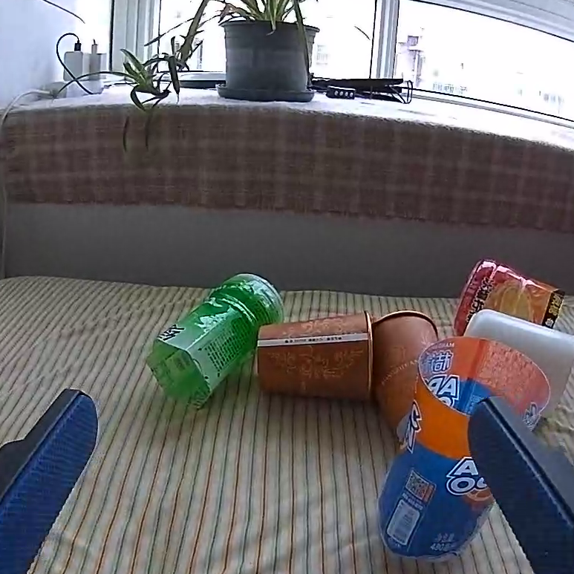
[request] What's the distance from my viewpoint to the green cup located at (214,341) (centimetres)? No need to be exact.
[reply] 33 cm
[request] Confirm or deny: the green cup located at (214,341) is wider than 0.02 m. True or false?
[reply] True
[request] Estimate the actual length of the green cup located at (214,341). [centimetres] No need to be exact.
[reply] 12 cm
